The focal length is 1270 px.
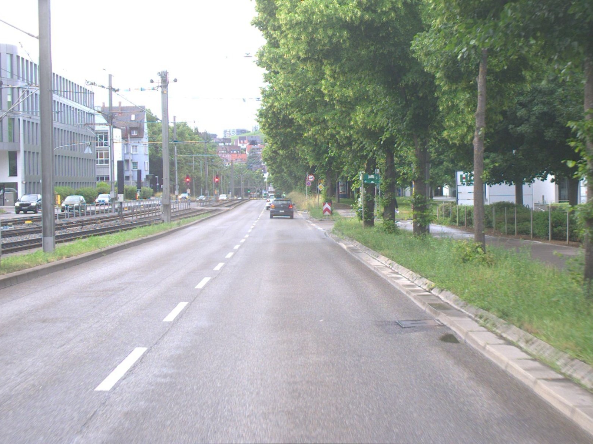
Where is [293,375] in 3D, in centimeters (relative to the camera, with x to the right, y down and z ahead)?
(-2, 131, 1091)

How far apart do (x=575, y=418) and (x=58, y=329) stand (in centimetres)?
775

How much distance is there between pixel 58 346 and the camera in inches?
516

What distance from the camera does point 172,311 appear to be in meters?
17.3

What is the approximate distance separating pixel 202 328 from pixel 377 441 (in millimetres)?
7271

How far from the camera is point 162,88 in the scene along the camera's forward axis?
63498 millimetres

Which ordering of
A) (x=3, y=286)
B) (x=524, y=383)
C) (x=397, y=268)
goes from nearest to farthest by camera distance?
(x=524, y=383) < (x=3, y=286) < (x=397, y=268)

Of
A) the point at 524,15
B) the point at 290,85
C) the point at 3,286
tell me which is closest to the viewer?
the point at 524,15

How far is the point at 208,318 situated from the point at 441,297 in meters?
3.83

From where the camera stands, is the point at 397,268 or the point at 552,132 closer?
the point at 397,268

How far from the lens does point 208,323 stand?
15.5 metres

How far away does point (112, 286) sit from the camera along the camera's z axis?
21866 mm

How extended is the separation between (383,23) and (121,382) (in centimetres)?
2126

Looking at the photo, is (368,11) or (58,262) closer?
(58,262)

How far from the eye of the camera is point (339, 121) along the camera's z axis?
138 feet

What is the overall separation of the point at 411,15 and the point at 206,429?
23843 millimetres

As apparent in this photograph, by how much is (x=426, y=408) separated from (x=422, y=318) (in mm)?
6960

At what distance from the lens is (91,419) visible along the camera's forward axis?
8.81 meters

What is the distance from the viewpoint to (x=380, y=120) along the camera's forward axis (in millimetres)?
40172

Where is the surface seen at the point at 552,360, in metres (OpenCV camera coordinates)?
(2.18, 1.18, 10.82)

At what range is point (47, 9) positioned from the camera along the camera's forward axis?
1197 inches

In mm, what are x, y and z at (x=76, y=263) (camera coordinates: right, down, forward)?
(-4899, 915, 28306)

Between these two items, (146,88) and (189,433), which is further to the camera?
(146,88)
